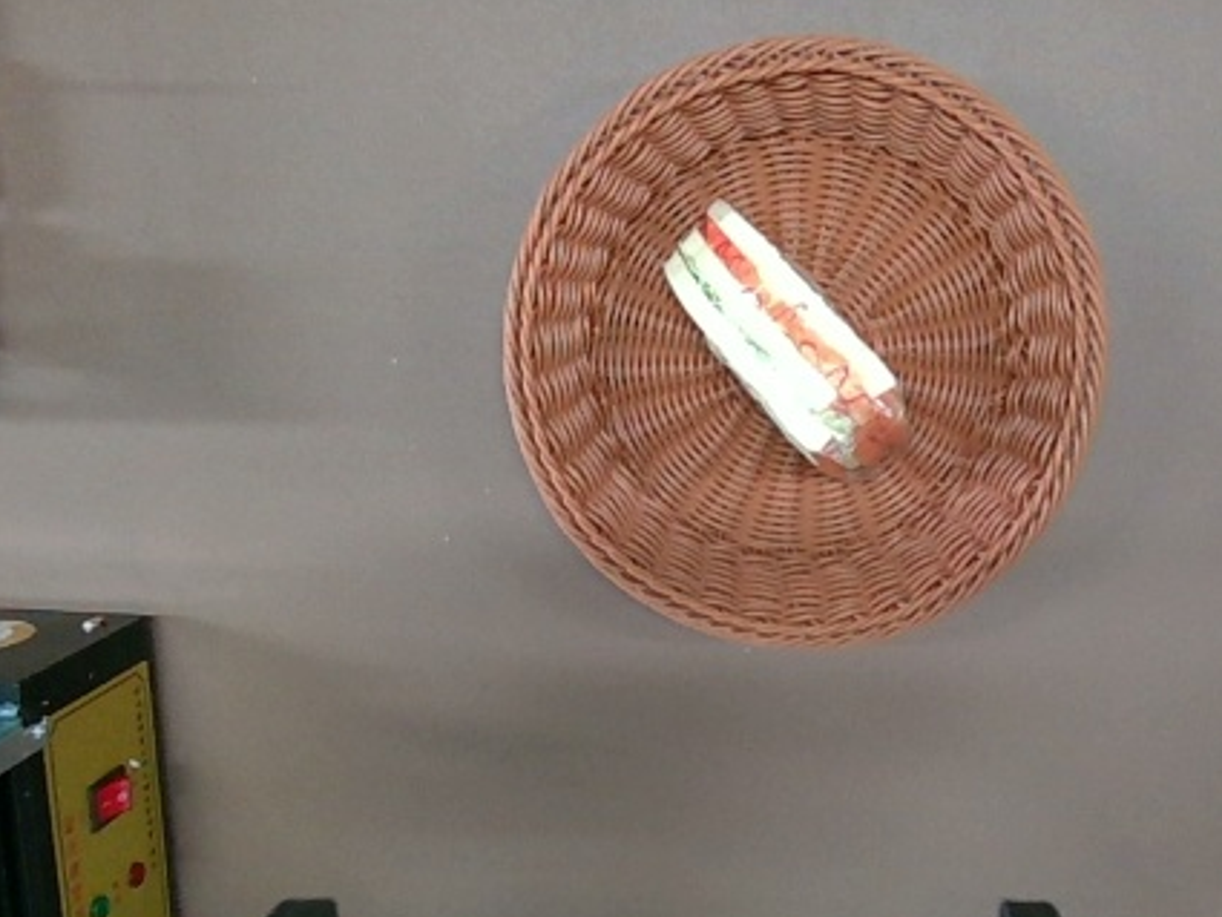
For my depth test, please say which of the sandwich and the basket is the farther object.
The basket
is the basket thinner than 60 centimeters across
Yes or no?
Yes
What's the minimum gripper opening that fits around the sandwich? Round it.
5 centimeters
